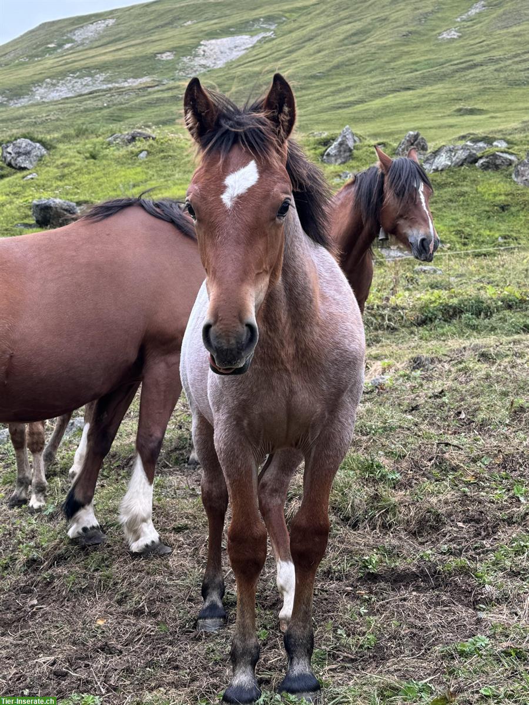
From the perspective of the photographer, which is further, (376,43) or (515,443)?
(376,43)

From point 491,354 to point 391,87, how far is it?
5300 cm

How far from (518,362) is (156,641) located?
16.9ft

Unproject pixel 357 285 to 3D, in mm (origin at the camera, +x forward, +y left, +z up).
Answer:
(7031, -1026, 741)

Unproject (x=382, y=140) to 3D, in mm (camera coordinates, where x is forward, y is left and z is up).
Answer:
(26844, -4981, 8936)

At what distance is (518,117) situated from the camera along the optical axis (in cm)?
3353

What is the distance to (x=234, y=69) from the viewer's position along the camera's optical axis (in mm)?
70688

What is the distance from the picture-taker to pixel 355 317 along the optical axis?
11.8 feet

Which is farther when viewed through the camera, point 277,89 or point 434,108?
point 434,108

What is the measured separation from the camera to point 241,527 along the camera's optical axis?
10.4ft

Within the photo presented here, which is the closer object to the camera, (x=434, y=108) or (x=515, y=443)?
(x=515, y=443)

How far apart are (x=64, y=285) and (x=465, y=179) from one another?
18193 millimetres

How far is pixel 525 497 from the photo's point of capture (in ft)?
15.0

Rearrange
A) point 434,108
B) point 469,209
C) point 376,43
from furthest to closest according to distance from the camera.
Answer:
1. point 376,43
2. point 434,108
3. point 469,209

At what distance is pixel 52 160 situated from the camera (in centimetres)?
2569

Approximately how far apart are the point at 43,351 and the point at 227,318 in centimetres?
238

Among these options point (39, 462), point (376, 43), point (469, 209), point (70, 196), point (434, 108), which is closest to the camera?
point (39, 462)

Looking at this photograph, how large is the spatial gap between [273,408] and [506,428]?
11.0 ft

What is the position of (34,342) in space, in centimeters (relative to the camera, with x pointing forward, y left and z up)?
(438, 157, 7)

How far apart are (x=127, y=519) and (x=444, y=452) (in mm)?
2652

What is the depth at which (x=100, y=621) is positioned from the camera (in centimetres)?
407

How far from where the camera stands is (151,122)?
155 feet

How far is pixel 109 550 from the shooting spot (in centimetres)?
502
